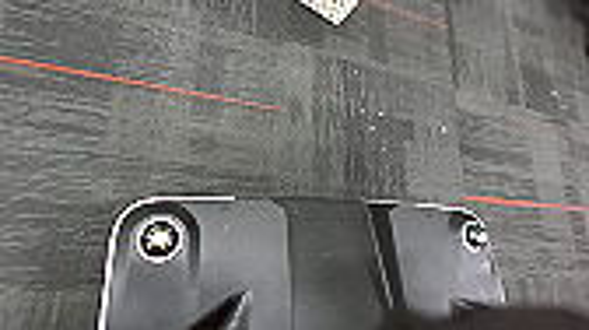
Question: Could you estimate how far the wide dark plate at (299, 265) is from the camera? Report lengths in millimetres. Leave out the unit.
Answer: 470

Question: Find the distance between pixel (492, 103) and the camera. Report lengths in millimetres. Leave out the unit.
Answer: 1158

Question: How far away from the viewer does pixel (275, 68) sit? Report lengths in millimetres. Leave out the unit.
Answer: 832

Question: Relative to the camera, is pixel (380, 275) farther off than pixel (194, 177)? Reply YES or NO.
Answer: NO

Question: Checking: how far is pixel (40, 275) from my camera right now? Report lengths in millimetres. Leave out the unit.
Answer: 551

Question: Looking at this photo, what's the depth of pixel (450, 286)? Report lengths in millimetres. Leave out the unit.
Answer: 557

